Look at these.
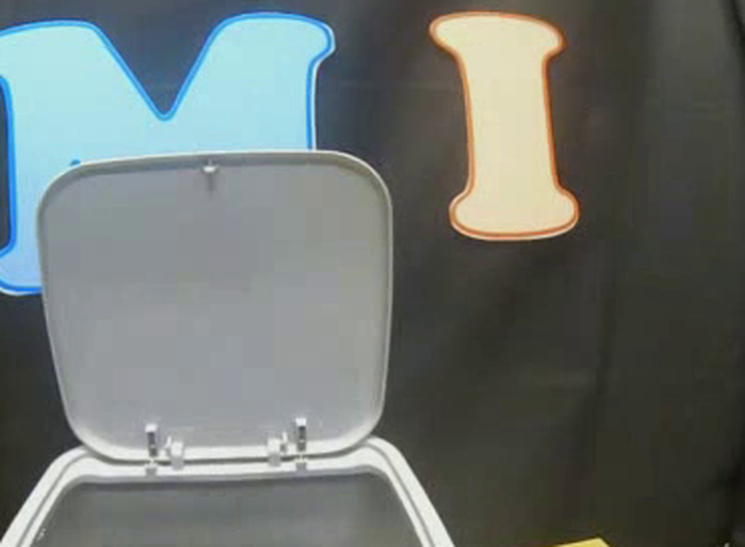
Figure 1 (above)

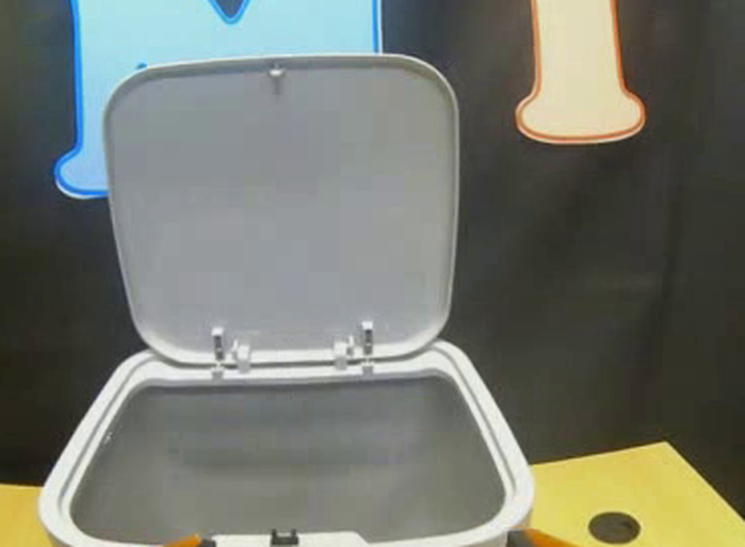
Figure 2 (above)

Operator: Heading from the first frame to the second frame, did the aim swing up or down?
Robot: Down
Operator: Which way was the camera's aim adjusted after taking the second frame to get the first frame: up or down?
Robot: Up
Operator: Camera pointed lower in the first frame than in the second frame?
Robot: No
